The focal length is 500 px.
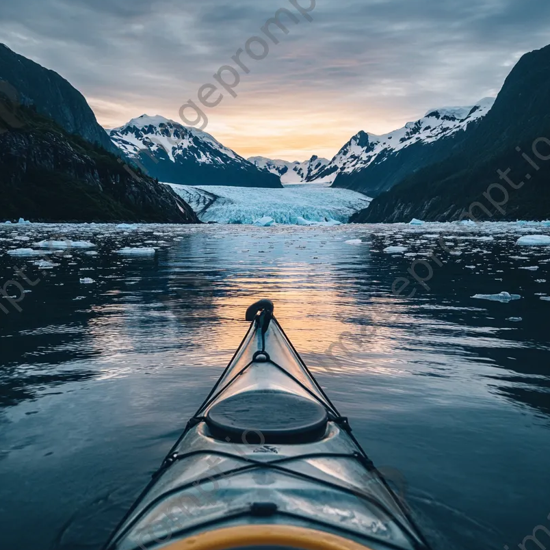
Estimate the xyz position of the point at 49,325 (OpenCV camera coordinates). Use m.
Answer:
(-4.39, 0.98, 9.67)

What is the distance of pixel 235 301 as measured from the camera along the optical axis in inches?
484

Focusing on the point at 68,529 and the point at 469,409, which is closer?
the point at 68,529

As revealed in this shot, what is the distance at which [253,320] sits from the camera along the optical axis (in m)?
6.52

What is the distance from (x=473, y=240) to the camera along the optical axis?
39.6m

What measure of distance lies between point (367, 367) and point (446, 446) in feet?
8.24

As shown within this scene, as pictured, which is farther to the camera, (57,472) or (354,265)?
(354,265)

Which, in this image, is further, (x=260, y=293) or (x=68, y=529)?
(x=260, y=293)

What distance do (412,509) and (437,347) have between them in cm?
486

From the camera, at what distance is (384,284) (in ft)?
51.9

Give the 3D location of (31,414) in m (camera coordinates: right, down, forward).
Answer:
(-2.65, 1.52, 5.42)

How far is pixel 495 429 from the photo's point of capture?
16.8 ft

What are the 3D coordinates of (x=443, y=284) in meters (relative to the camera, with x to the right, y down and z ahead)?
(5.23, 0.28, 15.59)

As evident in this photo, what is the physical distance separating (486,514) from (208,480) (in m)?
2.17

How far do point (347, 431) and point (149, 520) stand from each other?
66.9 inches

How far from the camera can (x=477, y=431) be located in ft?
16.7

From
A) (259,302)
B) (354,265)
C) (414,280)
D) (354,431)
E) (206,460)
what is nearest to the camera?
(206,460)

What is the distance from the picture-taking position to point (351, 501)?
2649 millimetres

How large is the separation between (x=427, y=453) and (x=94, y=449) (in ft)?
9.97

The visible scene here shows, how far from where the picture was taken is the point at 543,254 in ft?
81.7

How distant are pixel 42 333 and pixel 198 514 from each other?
7620mm

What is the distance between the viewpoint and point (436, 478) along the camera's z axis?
4.15 metres

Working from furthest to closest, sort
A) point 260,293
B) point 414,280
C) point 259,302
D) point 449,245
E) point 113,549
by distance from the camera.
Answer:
point 449,245, point 414,280, point 260,293, point 259,302, point 113,549
